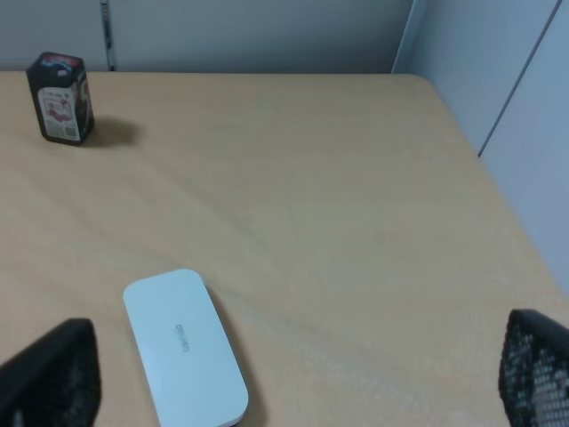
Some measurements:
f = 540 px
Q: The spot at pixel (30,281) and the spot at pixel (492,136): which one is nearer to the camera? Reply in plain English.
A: The nearer one is the spot at pixel (30,281).
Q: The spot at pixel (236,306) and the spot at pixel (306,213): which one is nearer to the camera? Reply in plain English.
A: The nearer one is the spot at pixel (236,306).
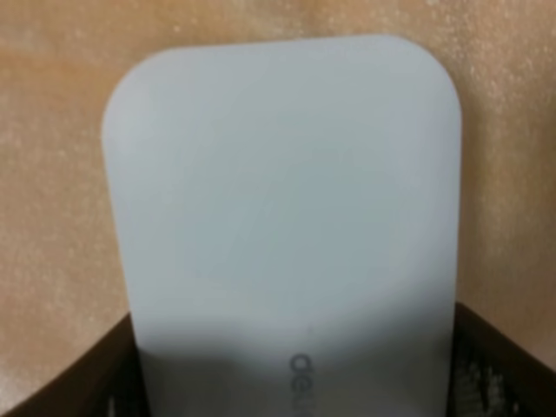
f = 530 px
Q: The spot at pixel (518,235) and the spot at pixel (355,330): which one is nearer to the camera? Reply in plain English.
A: The nearer one is the spot at pixel (355,330).
